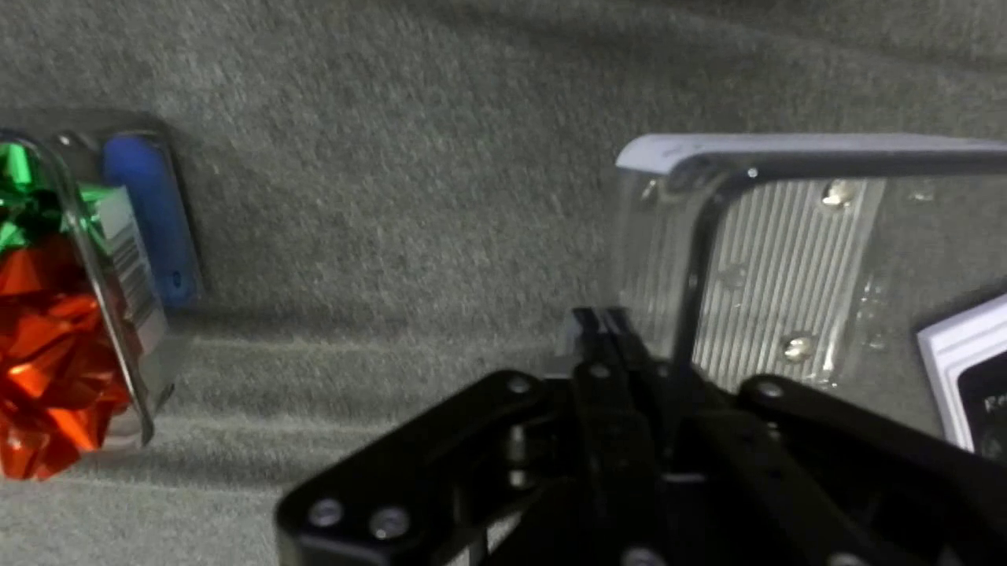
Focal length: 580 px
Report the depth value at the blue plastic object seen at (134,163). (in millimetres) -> 202 mm
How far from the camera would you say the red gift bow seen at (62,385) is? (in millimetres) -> 171 mm
